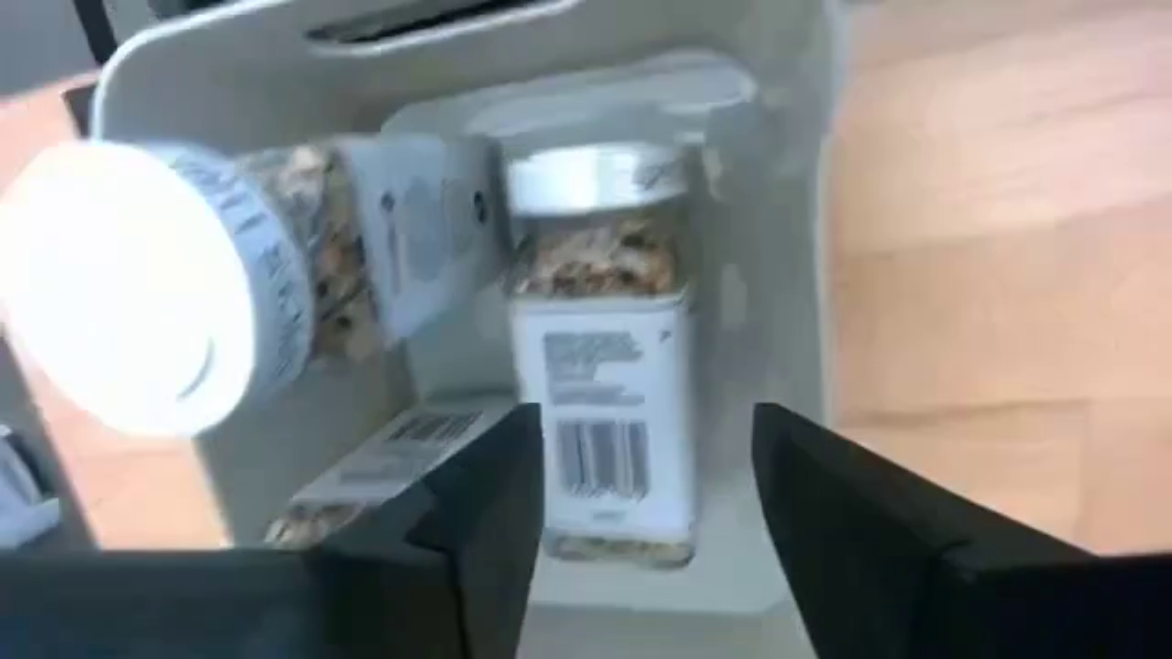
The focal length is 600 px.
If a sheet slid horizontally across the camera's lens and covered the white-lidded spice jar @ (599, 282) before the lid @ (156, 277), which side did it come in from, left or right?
right
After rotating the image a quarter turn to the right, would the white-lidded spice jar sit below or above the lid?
below
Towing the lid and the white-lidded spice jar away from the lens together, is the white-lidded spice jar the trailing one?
no
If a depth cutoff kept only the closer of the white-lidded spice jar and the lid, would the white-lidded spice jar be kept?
no
